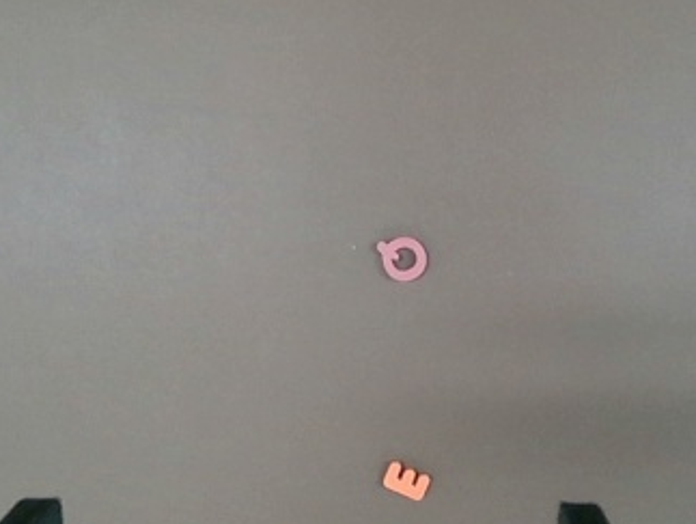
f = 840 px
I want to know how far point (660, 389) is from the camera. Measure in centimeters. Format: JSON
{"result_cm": 63.5}
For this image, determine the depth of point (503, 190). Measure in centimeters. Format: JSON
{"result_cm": 63.2}
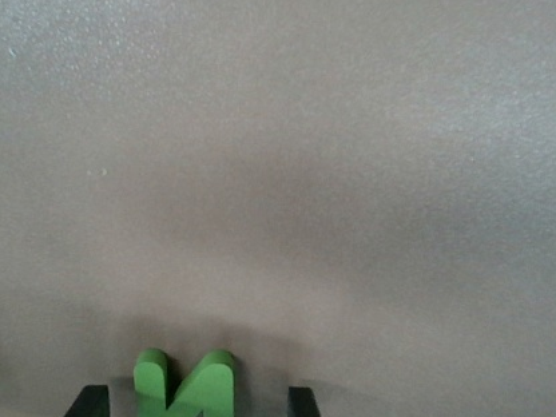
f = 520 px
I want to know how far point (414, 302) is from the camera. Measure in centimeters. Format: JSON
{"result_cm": 15.5}
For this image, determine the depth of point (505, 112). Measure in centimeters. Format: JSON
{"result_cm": 14.5}
